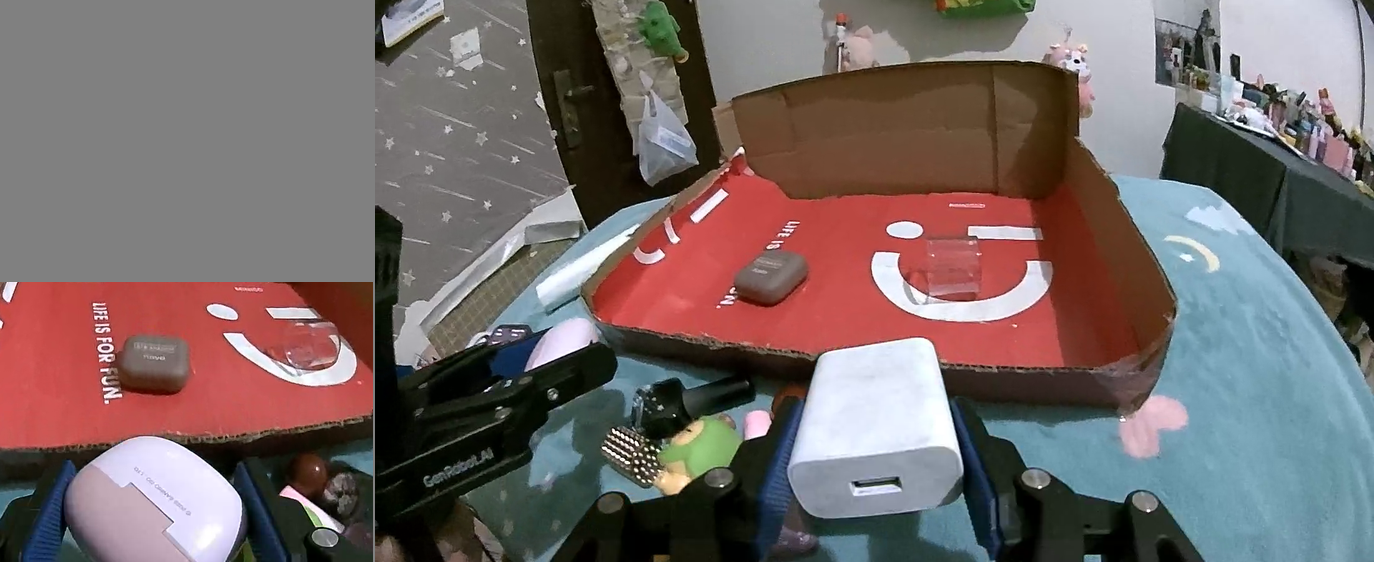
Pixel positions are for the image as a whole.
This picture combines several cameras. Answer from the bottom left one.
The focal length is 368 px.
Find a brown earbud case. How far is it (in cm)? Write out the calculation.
Pixel: (154, 365)
Endpoints: (116, 362), (189, 366)
Apparent size = √((189 - 116)² + (366 - 362)²) = 73 px
Physical size ≈ 4.9 cm
Distance = focal length · physical size / apparent size = 368 · 4.9 / 73 = 24.7 cm
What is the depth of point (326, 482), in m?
0.181
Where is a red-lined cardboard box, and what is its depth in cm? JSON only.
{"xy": [50, 451], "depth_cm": 15.9}
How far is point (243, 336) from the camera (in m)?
0.318
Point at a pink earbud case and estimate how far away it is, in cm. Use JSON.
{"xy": [154, 528], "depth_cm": 8.6}
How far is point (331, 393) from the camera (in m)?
0.268
